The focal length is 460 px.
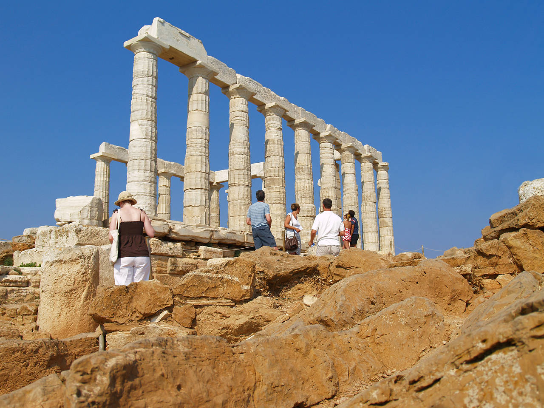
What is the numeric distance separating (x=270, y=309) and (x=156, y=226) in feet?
22.9

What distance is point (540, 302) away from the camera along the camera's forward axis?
76.0 inches

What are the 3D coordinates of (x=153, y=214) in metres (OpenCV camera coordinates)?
(-3.81, 0.35, 14.87)

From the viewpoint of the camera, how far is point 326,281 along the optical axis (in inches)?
262

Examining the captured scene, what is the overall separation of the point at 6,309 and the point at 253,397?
5.45 meters

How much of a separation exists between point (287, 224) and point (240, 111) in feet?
34.2

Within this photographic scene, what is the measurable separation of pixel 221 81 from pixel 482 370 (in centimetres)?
1818

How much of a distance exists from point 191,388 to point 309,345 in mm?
901

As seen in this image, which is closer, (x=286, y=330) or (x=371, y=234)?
(x=286, y=330)

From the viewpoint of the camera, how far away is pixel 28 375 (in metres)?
4.23

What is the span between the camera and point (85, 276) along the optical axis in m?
5.86

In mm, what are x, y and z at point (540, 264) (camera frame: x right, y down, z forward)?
(3423, 778, 5891)

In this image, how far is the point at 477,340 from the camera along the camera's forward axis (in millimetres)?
1970

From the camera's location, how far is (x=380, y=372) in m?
3.23

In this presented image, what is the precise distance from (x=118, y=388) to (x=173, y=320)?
2993mm

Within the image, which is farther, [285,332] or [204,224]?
[204,224]

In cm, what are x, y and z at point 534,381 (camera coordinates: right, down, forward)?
(98, 66, 172)

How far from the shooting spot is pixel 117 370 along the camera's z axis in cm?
220

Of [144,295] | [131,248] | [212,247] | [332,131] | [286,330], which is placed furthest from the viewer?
[332,131]

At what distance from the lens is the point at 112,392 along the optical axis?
7.02 ft

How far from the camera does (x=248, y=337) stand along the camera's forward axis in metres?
5.09

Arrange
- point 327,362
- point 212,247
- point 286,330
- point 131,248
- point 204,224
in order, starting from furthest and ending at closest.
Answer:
point 204,224 → point 212,247 → point 131,248 → point 286,330 → point 327,362

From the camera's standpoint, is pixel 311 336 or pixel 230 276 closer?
pixel 311 336
